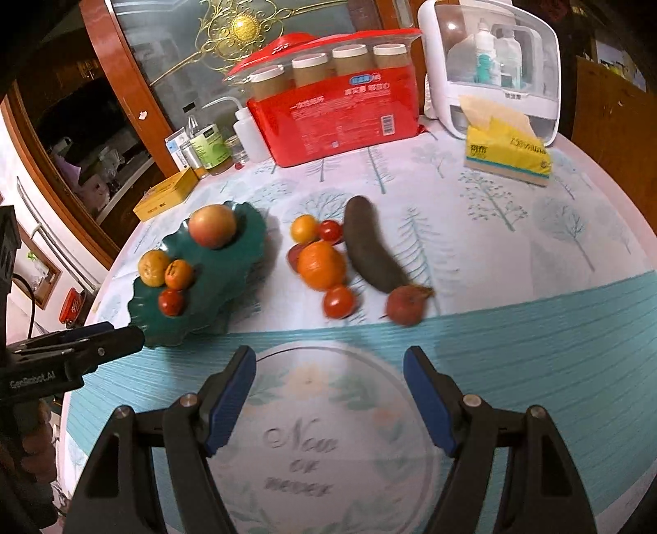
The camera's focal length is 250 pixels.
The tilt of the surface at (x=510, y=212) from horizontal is 0 deg.
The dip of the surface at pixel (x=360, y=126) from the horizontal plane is 81 deg.
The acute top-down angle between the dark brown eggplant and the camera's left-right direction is 80 deg.
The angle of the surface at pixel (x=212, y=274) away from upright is 88 deg.
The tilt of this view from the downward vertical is 42 deg.
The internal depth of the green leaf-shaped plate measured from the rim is 18 millimeters.
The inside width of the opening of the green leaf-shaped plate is 225 millimeters.
